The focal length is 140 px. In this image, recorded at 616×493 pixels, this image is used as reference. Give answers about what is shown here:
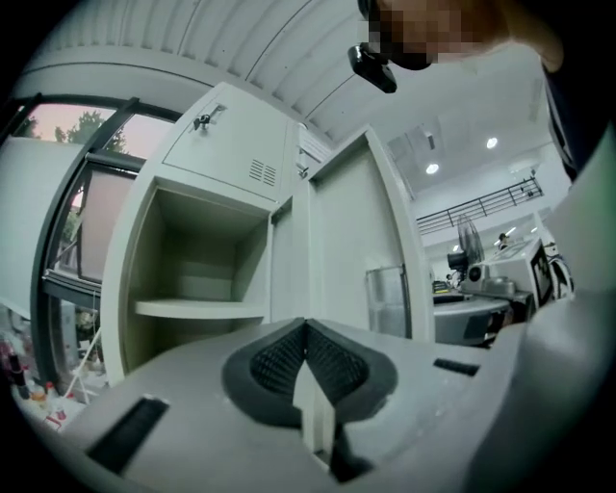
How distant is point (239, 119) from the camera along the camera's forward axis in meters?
0.304

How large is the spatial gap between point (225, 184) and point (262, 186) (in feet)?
0.273

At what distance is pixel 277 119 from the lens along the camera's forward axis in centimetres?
41.4

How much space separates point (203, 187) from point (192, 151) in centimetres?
9.1

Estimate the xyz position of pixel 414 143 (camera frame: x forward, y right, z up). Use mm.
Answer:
(3259, 3213, 3127)

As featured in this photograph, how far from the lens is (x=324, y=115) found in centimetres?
122.8

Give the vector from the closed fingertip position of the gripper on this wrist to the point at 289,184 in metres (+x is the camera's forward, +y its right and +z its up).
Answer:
(0.260, -0.058, 0.222)

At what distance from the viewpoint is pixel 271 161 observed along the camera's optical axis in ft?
1.143

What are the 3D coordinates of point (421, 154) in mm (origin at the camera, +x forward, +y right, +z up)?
(3545, 3679, 3022)

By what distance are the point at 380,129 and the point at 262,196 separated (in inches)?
62.64

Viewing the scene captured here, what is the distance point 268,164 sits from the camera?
0.337 meters

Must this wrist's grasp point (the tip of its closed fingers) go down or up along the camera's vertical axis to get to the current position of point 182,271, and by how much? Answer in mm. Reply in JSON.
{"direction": "down", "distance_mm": 38}

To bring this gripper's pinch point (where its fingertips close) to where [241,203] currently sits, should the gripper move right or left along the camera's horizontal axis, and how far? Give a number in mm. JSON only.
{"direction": "left", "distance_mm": 142}

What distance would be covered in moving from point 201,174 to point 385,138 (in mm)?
1745

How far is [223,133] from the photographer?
0.267 m

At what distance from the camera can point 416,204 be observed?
5.440m

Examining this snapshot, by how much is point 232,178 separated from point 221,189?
3.7cm

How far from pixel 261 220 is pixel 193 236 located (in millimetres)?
372

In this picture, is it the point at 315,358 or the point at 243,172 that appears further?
the point at 243,172

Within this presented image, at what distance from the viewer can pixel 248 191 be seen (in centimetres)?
28.4

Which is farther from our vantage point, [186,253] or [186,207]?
[186,253]

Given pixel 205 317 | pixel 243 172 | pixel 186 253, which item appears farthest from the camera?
pixel 186 253

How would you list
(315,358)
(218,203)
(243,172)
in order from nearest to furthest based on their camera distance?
(315,358) → (218,203) → (243,172)

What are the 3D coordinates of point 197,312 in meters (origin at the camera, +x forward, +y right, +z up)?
(0.178, -0.166, -0.099)

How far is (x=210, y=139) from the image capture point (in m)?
0.242

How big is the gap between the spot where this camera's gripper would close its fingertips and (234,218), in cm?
31.3

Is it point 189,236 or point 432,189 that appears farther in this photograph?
point 432,189
